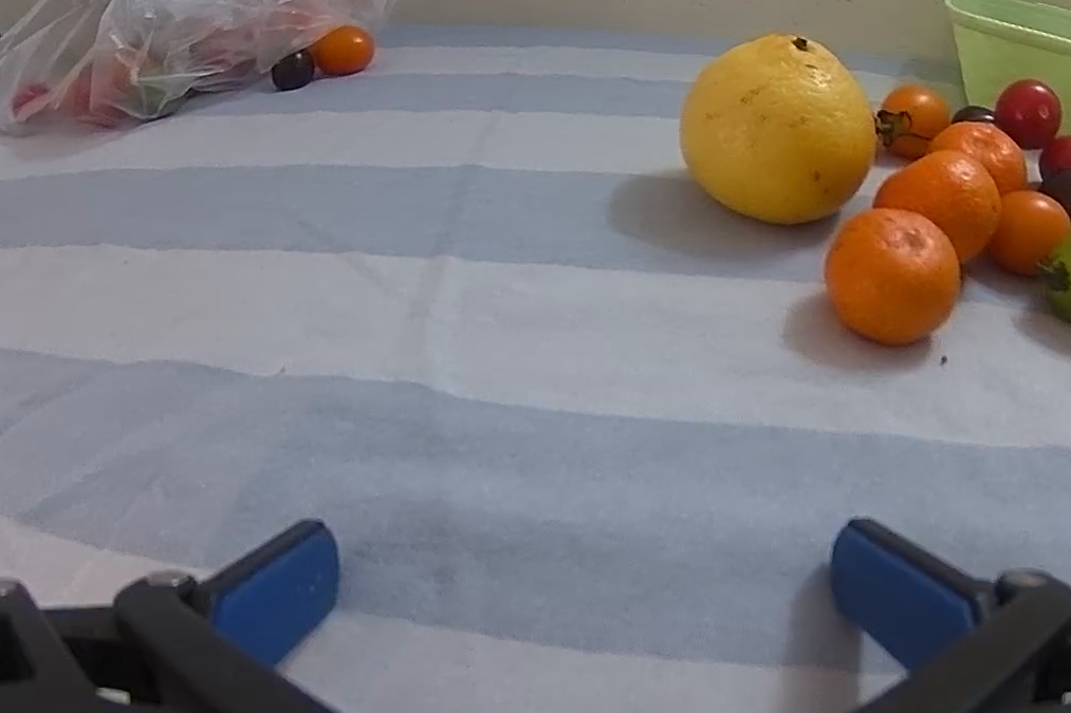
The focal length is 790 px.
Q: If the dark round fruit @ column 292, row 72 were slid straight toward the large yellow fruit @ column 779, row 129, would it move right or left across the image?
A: right
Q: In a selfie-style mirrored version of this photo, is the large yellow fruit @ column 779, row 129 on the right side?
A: no
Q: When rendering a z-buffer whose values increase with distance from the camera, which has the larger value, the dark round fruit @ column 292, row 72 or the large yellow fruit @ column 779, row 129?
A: the dark round fruit
